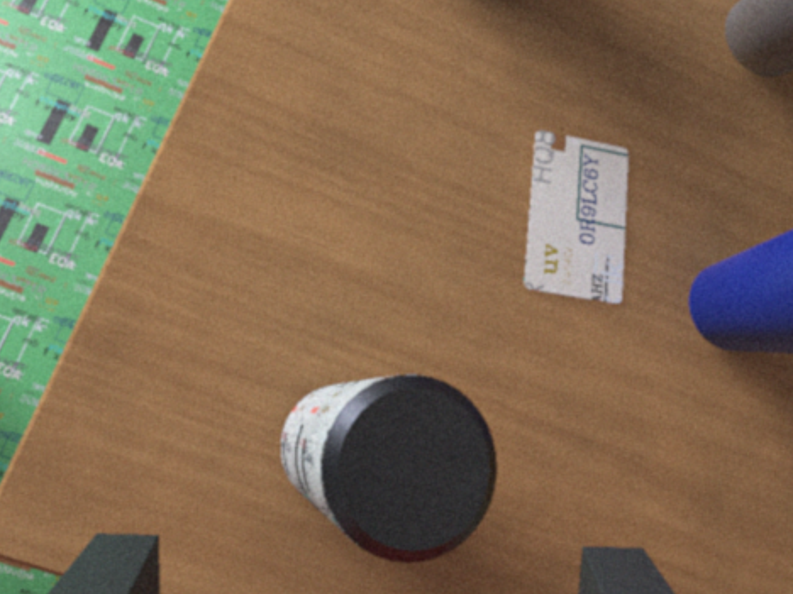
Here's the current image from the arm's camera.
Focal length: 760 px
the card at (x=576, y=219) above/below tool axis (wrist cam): Up by 1 cm
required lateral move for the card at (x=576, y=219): Right
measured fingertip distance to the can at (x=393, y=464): 10 cm
